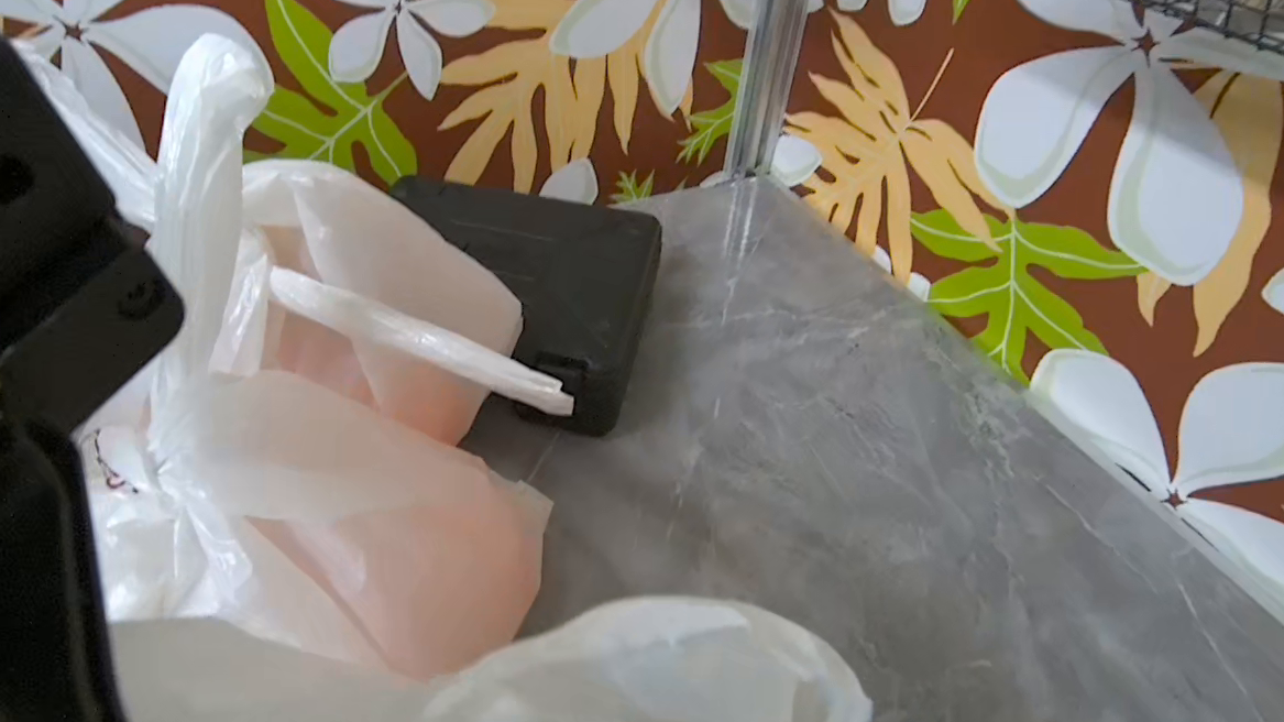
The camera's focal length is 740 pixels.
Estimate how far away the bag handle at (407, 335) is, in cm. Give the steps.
Real span ≈ 16.0 cm
Opposite edges: (270, 283), (573, 400)
Span in pixels = √((573 - 270)² + (400 - 283)²) = 325 px
Distance = focal length · real span / span in pixels = 740 · 16.0 / 325 = 36.4 cm
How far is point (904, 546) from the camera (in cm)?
44.8
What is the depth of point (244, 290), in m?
0.358
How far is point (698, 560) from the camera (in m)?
0.439
